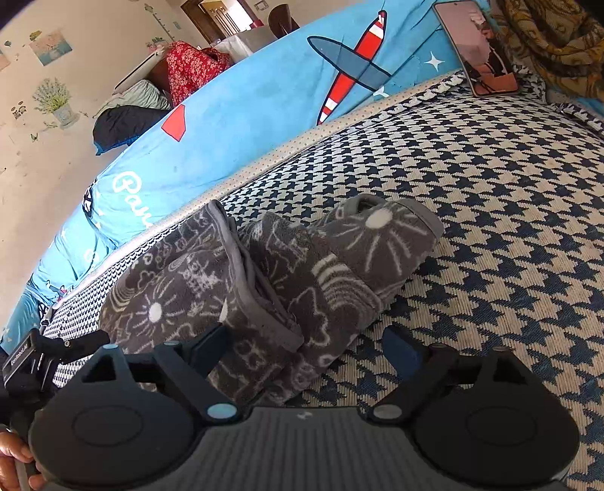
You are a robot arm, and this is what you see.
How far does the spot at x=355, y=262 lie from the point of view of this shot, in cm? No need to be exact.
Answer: 15 cm or so.
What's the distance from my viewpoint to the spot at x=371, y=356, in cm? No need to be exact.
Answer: Somewhere near 16 cm.
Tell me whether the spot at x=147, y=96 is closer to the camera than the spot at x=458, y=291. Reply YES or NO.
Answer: NO
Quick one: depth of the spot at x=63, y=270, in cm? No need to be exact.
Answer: Maybe 67 cm.
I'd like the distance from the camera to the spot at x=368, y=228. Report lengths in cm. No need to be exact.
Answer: That's 15 cm.
